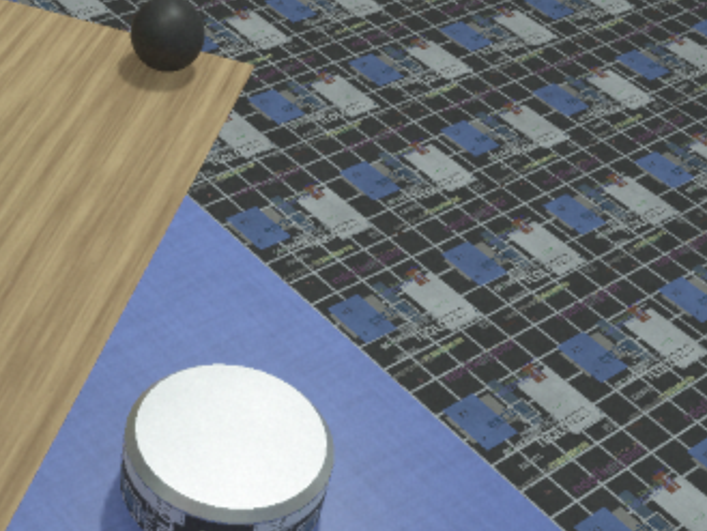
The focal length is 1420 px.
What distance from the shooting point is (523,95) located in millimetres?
2553

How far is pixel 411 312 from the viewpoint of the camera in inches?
81.03

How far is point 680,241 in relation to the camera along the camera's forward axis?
2.304 meters

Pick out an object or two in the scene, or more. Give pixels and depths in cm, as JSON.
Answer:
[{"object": "ball", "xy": [168, 33], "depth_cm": 78.3}, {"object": "can", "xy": [226, 465], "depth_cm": 55.1}]

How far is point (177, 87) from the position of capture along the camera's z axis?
0.803 metres

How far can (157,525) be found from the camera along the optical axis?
54.8cm

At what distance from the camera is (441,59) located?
2600 millimetres
